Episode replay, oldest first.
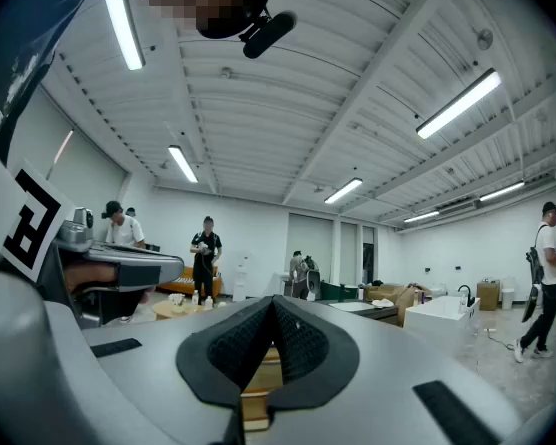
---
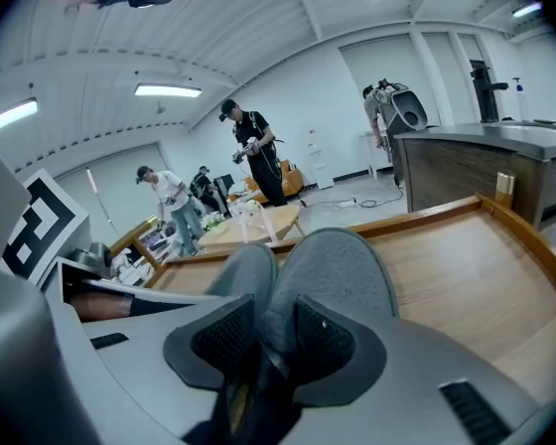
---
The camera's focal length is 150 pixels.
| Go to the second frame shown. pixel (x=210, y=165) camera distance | 3.70 metres. |
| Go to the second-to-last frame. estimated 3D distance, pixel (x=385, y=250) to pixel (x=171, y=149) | 6.28 metres. |
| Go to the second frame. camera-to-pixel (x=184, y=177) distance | 3.26 metres. |
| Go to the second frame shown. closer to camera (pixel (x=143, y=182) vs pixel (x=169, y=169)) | Pixel (x=143, y=182). |
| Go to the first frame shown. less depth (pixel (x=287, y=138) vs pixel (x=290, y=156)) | Pixel (x=287, y=138). |
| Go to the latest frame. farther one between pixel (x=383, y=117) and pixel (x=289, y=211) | Pixel (x=383, y=117). |
